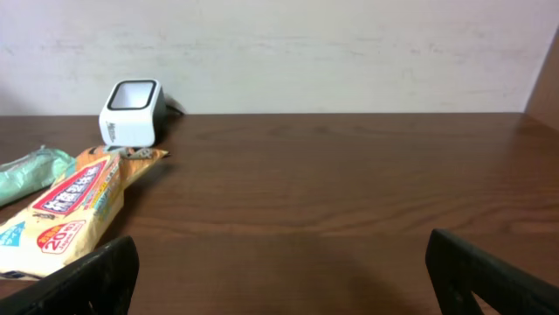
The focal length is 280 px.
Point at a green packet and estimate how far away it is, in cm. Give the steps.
Location: (28, 174)
Edges: (25, 156), (40, 188)
Size in pixels = √((40 − 25)² + (188 − 156)²) = 35 px
True size ≈ 4.8 cm
Distance from the camera = focal length × true size ÷ size in pixels = 280 × 4.8 ÷ 35 = 38.4 cm
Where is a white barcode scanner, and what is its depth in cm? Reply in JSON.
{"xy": [133, 113], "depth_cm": 45.9}
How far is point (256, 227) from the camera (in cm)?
32.5
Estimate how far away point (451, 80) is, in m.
0.573
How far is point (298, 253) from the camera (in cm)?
29.4
